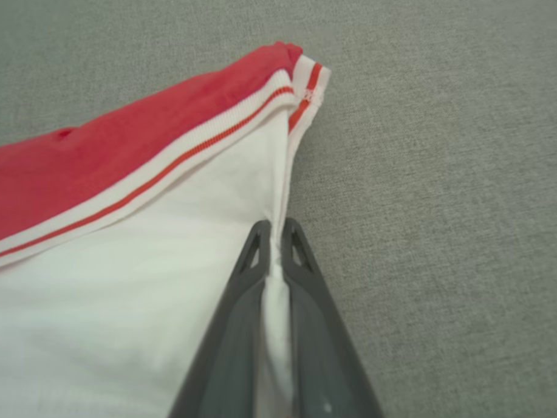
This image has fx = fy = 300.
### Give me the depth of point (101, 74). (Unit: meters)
The depth is 0.172 meters.

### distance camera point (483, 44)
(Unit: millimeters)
Around 175 millimeters.

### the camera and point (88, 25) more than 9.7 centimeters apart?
Yes.

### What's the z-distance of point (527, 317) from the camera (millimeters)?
Around 114 millimeters.

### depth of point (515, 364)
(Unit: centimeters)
Roughly 10.8 centimeters from the viewpoint.

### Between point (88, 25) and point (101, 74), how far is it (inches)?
Just about 2.4 inches.

